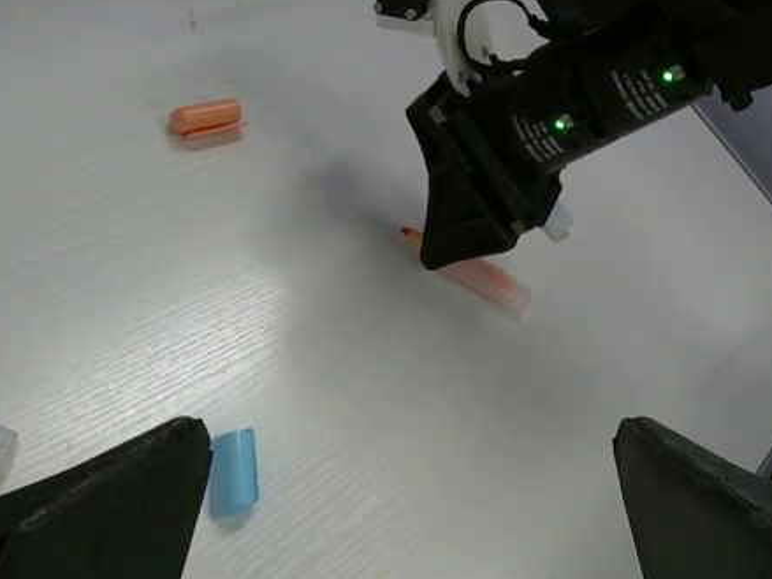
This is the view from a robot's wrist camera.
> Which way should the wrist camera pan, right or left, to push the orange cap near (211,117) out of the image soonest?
Right
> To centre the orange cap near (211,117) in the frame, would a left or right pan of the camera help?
Left
